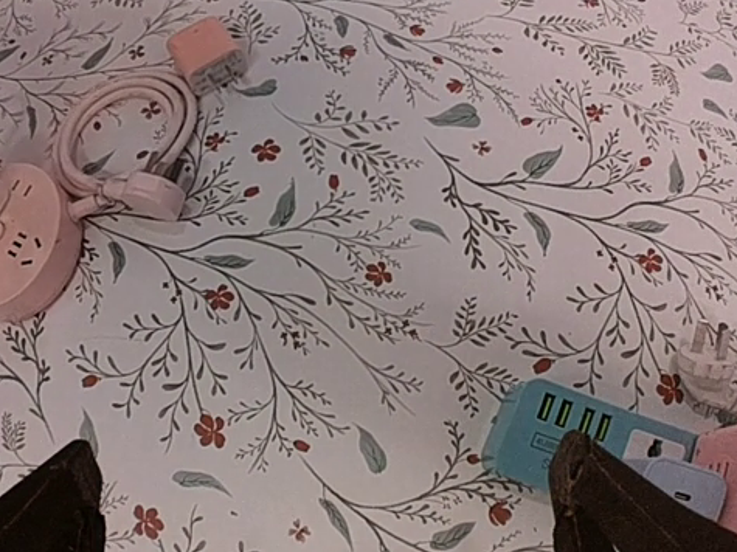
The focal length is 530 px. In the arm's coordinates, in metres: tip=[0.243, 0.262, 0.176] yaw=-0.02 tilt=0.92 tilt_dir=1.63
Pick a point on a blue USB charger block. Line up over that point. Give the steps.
Blue USB charger block: at (539, 410)
Spot straight below the gripper: (359, 462)
Offset right in the image ~ 0.084 m
Offset up in the image ~ 0.016 m
Image right, in the arm's axes = (cos(yaw), sin(yaw)) = (cos(-0.02), sin(-0.02)) = (1.000, -0.020)
Image up, in the arm's axes = (-sin(yaw), cos(yaw)) = (0.020, 1.000)
Move = offset right * image right + offset up * image up = 0.084 * (1.000, -0.020) + 0.016 * (0.020, 1.000) = (0.084, 0.014) m
New position = tip + move = (0.243, 0.262) + (0.084, 0.014) = (0.327, 0.276) m
Distance to move = sqrt(0.084**2 + 0.014**2) = 0.085 m
Lined up before moving (within 0.02 m)? 0.085 >= 0.02, so no
